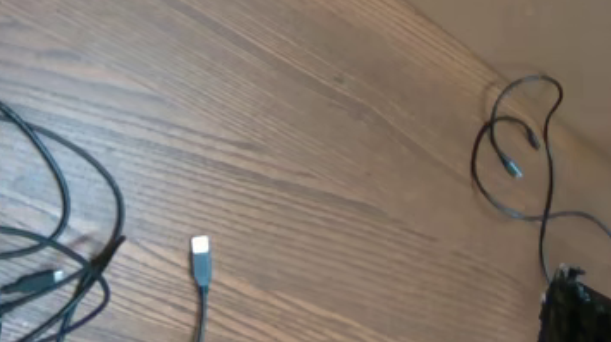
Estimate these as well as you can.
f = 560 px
Input: If you want to line up with the small plug at (202, 250), is it a left or a right move?
Output: Left.
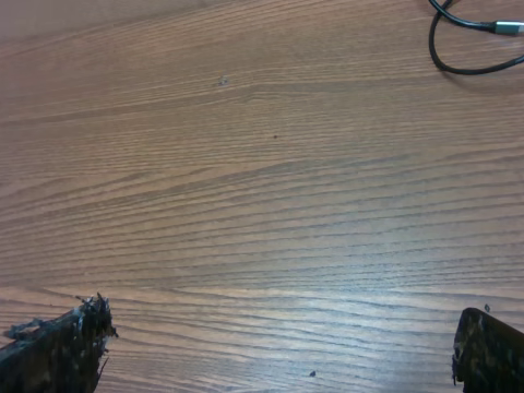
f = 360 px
Input: If you want to line up with the small plug at (510, 27), is it a left or a right move?
Output: Right.
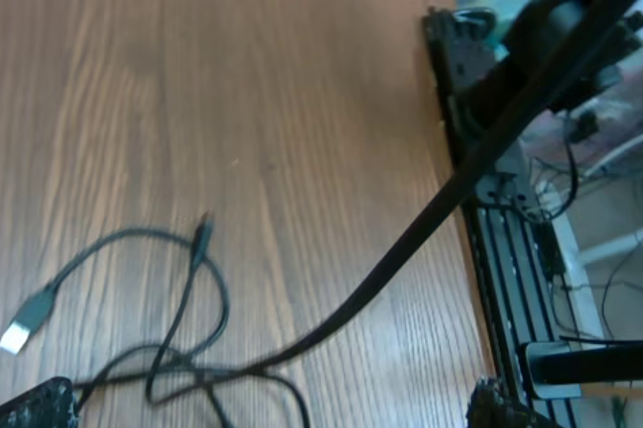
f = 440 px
Input: If you want to line up with the small plug at (35, 310), is it a left or a right move?
Output: Left.
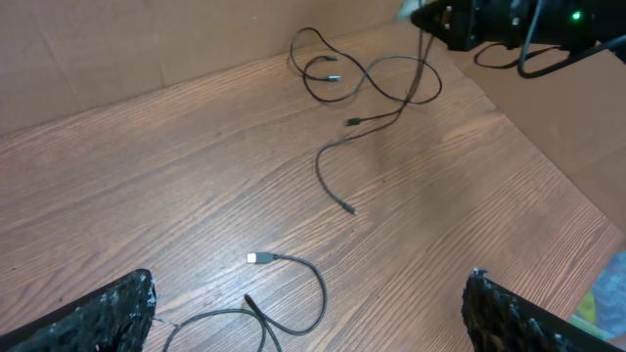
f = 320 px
Input: If you want to line up with the small plug at (259, 258), is it a left or a right move?
Output: Left.
